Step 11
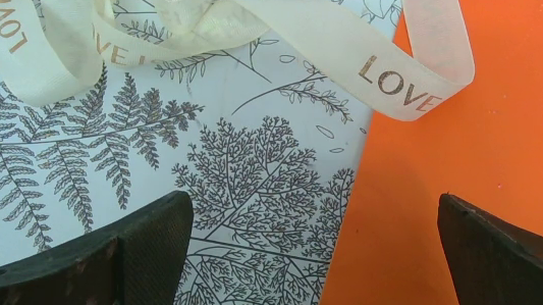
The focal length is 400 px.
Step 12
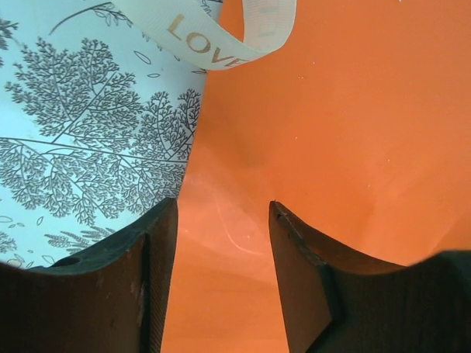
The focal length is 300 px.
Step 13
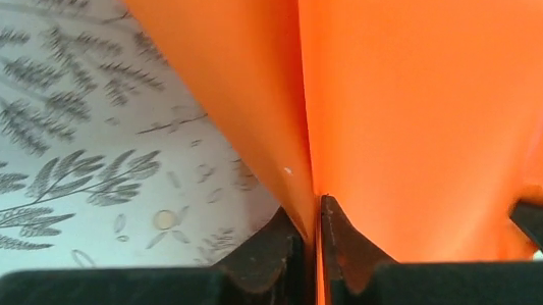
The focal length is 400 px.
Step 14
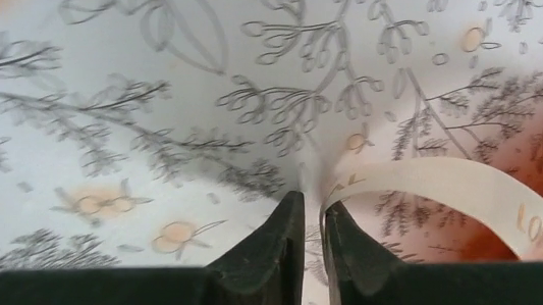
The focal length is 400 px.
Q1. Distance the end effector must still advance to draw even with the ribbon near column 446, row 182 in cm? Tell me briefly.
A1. 1.9 centimetres along the approach axis.

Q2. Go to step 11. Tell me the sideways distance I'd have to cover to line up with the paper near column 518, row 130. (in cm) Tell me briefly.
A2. It's 8.9 centimetres to the right.

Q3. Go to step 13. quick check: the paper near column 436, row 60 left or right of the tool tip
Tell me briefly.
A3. Right, judging by the image.

